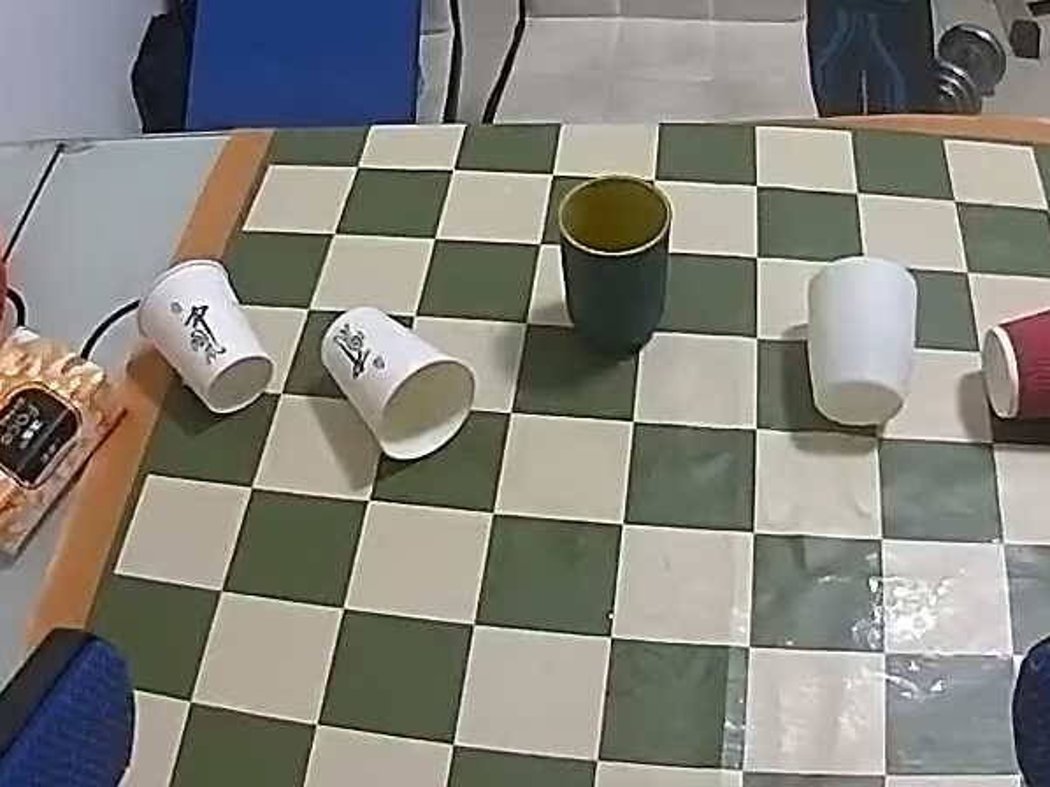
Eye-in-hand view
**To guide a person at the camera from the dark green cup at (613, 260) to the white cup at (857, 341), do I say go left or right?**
right

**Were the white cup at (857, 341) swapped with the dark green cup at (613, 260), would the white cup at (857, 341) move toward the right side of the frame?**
no

